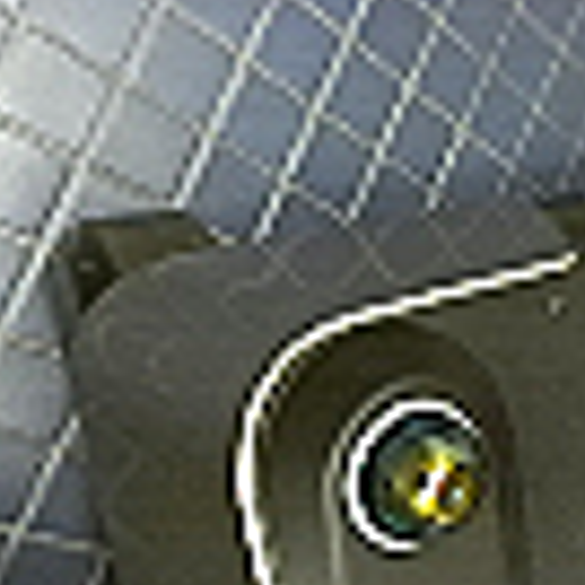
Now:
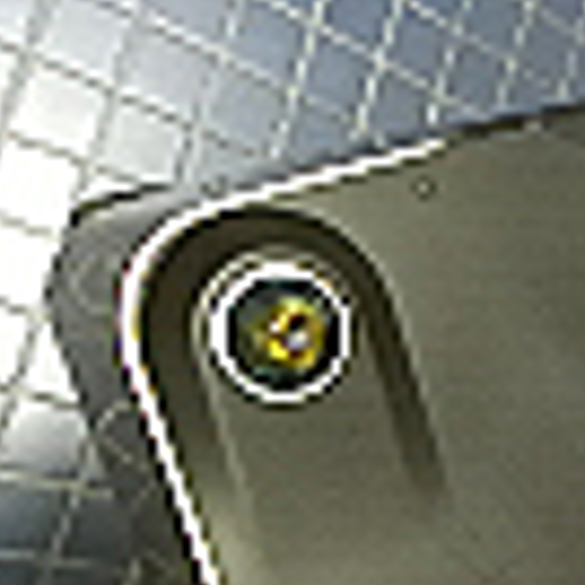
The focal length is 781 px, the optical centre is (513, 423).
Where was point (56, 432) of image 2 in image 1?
[0, 467]
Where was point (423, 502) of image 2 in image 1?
out of view
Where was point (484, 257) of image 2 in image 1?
out of view
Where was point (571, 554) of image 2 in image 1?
out of view
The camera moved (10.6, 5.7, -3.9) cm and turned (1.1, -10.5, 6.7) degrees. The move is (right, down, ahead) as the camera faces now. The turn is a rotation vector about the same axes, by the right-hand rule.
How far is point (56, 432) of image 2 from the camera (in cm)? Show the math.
Match in image 1: (0, 467)
Lens distortion: small
With the camera's turn undone = (0, 467) rotated by (-1.1, 10.5, -6.7) degrees = (192, 524)
Disparity in x = 192 - 56 = 136 px
Pixels from centre = 192 - 513 = -321 px
Depth = (focal length × move right - pixels from centre × move ahead) / disparity = (781 × 10.6 - (-321) × (-3.9)) / 136 = (8278.6 - 1251.9) / 136 = 7026.7 / 136 = 51.7 cm
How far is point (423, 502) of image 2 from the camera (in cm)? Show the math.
Match in image 1: out of view, so can't triangulate
Depth ≈ 34.3 cm
